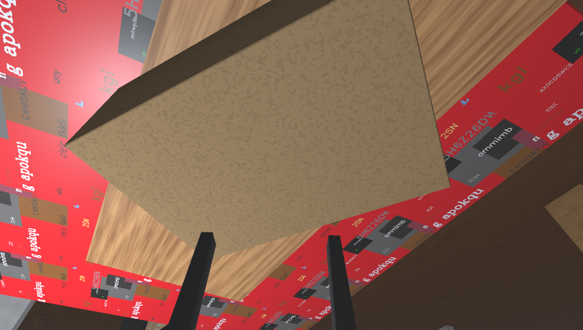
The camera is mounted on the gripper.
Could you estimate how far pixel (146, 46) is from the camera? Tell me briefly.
Its depth is about 26.7 cm.
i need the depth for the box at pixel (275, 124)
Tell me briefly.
Around 20.8 cm.
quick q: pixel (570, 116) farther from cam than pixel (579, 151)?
No
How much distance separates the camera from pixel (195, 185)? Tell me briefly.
Looks like 24.6 cm.
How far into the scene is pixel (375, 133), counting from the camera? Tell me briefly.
21.2 cm or so.
